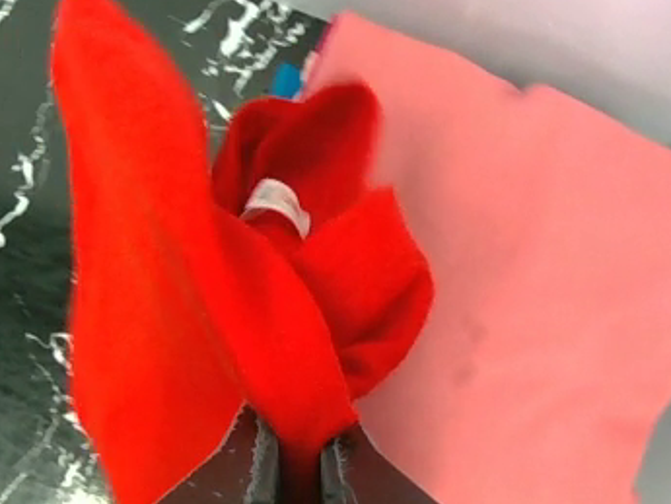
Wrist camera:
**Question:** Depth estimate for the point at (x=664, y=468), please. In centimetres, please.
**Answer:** 46.0

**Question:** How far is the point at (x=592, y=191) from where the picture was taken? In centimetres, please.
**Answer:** 38.1

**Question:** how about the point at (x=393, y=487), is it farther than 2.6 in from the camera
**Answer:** Yes.

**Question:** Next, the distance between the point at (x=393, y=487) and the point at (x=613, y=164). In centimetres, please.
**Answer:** 33.0

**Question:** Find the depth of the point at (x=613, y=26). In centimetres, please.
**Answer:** 41.1

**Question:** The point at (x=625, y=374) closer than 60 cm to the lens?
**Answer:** Yes.

